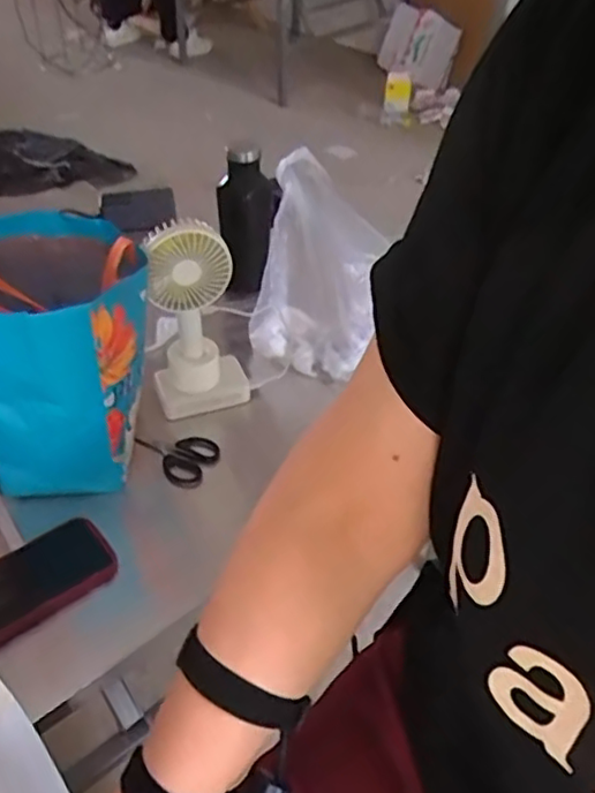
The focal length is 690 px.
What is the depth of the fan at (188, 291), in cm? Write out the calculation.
Edge pixels: (179, 220), (208, 413)
True size ~ 23.6 cm
Apparent size = sqrt((208 - 179)**2 + (413 - 220)**2) = 195 px
Depth = focal length * true size / apparent size = 690 * 23.6 / 195 = 83.5 cm
